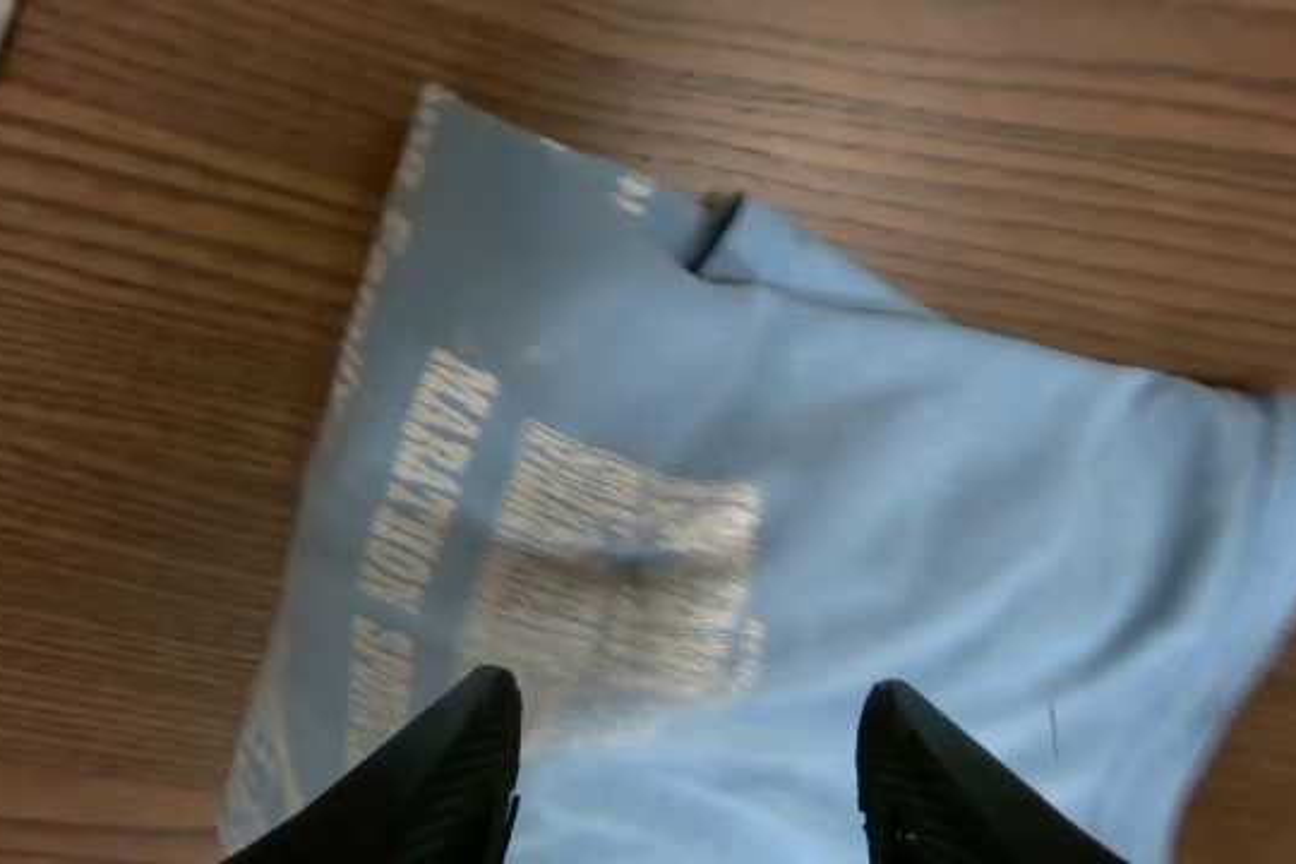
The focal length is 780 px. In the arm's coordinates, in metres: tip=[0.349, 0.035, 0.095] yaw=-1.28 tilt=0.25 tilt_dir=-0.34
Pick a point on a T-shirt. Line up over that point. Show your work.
T-shirt: at (706, 490)
Where the gripper would land: (631, 470)
Offset right in the image ≈ 0.018 m
Offset up in the image ≈ -0.005 m
Image right, in the arm's axes = (cos(yaw), sin(yaw)) = (cos(-1.28), sin(-1.28)) = (0.287, -0.958)
Image up, in the arm's axes = (-sin(yaw), cos(yaw)) = (0.958, 0.287)
Move = offset right × image right + offset up × image up = 0.018 × (0.287, -0.958) + (-0.005) × (0.958, 0.287) = (0.000, -0.019) m
New position = tip + move = (0.349, 0.035) + (0.000, -0.019) = (0.349, 0.016) m
Distance to move = √(0.000² + (-0.019)²) = 0.019 m
Lined up to begin with (within 0.02 m)? 0.019 < 0.02, so yes
